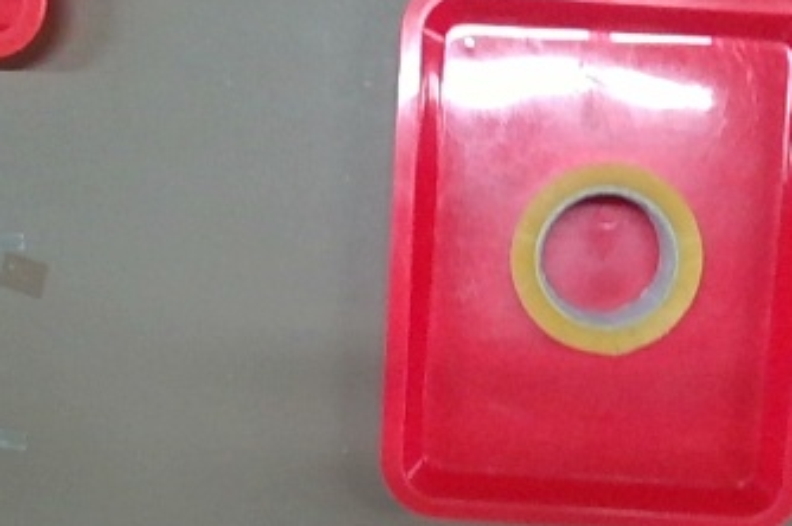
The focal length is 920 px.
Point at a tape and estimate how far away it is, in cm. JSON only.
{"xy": [627, 328], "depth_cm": 55.0}
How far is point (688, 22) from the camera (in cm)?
55.1
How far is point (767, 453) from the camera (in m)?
0.587
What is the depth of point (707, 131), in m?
0.570
